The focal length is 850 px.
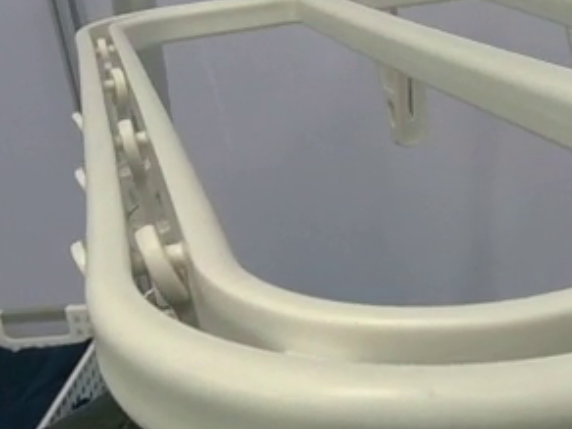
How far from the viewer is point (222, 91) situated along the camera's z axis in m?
0.88

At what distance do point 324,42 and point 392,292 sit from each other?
0.811 ft

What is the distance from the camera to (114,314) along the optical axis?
10.2 centimetres

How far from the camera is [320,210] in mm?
848

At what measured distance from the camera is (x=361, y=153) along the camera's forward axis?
2.582 ft

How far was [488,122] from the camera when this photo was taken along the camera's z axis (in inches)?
26.98

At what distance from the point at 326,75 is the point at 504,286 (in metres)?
0.25

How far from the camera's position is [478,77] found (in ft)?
0.73

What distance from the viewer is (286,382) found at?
0.261 ft

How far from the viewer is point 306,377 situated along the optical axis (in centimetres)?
7.9

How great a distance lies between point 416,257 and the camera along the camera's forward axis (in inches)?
30.96

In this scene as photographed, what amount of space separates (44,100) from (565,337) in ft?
3.25

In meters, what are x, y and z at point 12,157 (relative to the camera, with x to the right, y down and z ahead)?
(-0.315, -0.065, 0.995)

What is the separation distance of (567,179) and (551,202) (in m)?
0.03

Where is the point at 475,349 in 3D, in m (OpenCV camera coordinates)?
(0.019, 0.014, 0.085)

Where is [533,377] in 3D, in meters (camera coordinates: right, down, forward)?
(0.023, 0.015, 0.076)
